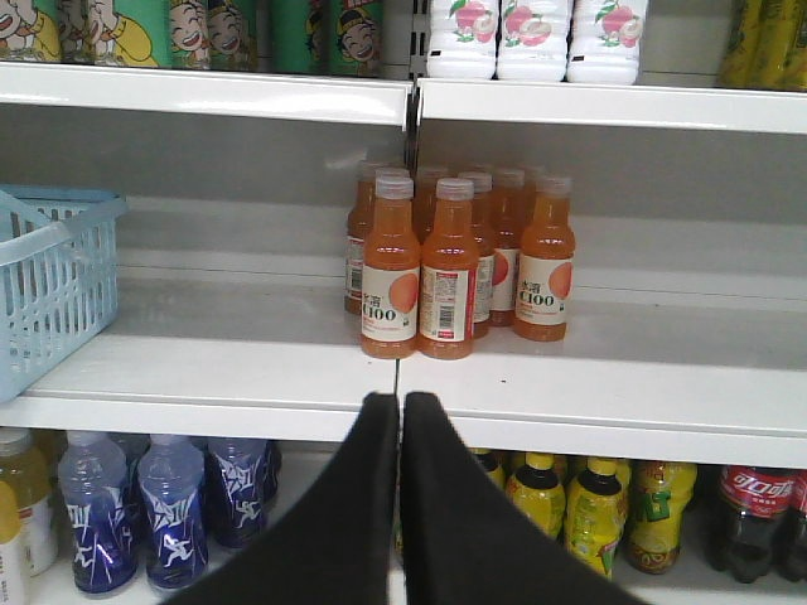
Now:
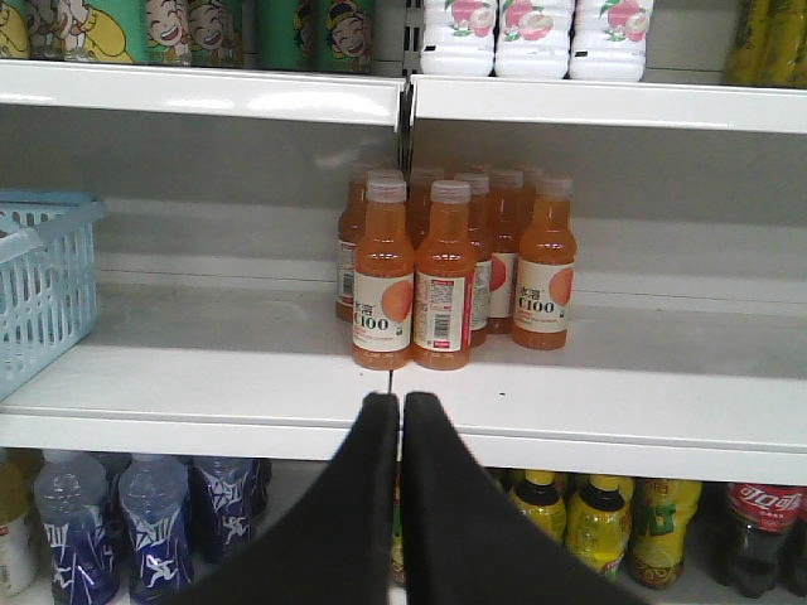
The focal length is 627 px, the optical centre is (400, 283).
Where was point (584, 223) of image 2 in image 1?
[583, 221]
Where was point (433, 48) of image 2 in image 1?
[438, 53]
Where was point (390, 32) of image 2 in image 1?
[397, 37]
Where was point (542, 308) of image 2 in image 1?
[543, 301]
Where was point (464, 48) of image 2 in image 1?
[468, 53]
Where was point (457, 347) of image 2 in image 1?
[460, 337]
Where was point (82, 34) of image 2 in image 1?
[112, 40]
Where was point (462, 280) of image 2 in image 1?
[465, 273]
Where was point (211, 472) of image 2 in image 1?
[225, 457]
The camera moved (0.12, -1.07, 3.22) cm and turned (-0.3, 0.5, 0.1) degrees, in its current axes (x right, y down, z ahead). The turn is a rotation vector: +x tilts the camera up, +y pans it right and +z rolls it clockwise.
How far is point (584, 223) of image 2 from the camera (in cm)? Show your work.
Same point in image 1: (583, 221)
Lens distortion: small
Corrected for the turn = (583, 221) rotated by (0.3, -0.5, -0.1) degrees = (577, 218)
Disparity in x = 577 - 584 = -7 px, too small to triangulate
Estimated depth ~ 85.4 cm
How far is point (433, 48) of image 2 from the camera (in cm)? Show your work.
Same point in image 1: (438, 53)
Lens distortion: small
Corrected for the turn = (438, 53) rotated by (0.3, -0.5, -0.1) degrees = (432, 49)
Disparity in x = 432 - 433 = -1 px, too small to triangulate
Estimated depth ~ 53.3 cm
